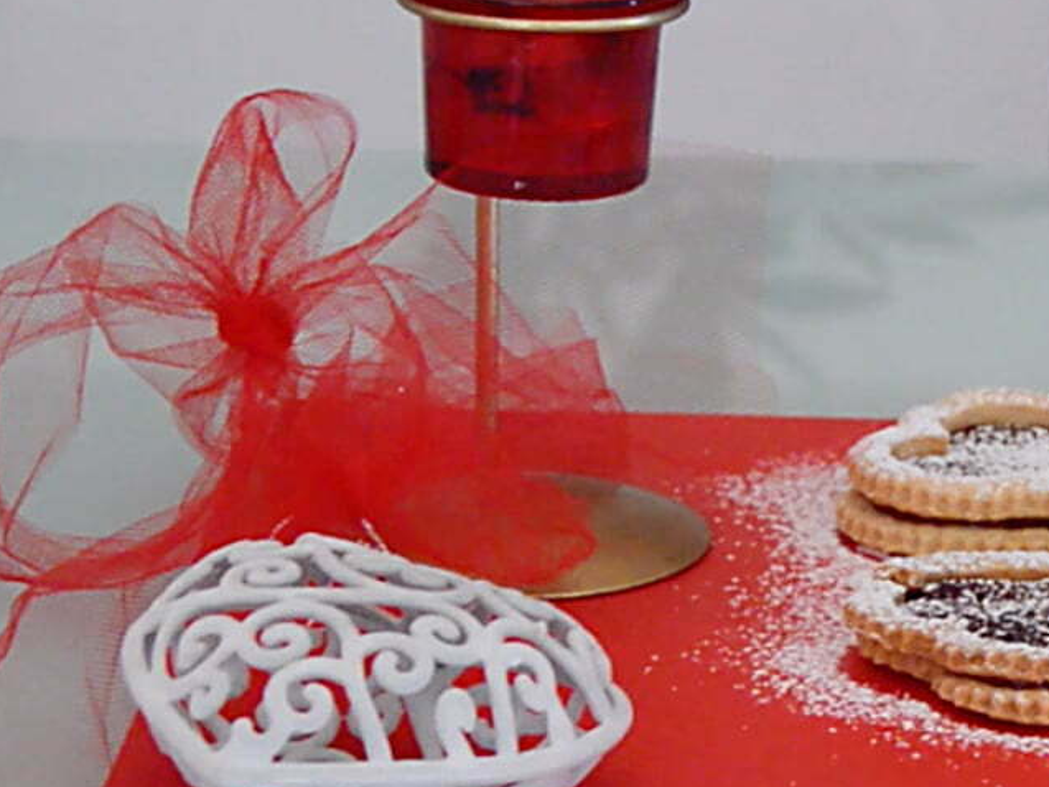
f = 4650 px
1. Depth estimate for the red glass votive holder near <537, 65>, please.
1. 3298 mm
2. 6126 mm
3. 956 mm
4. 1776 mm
3
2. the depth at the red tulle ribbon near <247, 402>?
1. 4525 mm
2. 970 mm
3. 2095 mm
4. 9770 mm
2
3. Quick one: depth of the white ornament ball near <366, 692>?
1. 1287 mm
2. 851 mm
2
